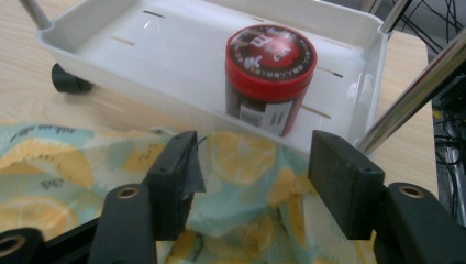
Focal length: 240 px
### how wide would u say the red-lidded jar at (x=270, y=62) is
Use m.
~0.060m

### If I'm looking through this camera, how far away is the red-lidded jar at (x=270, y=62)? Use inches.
~6.3in

